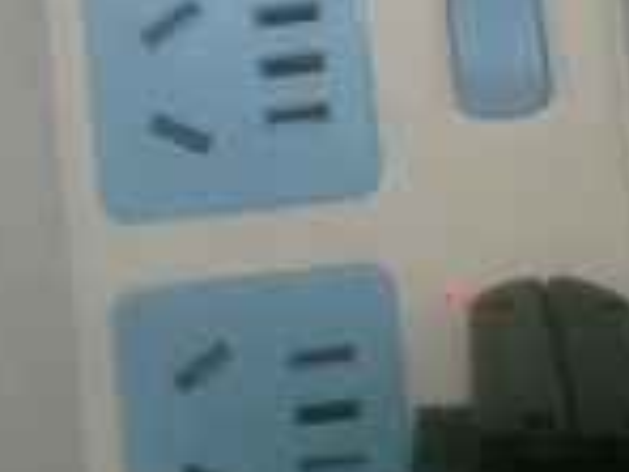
- less depth (point x=214, y=342 vs point x=499, y=465): Point x=499, y=465
- farther from lens, point x=87, y=112 or point x=40, y=150: Point x=40, y=150
- depth at point x=265, y=108: 11 cm
- which farther point x=512, y=435 or point x=533, y=223: Point x=533, y=223
- direct distance point x=265, y=108–point x=499, y=465: 6 cm
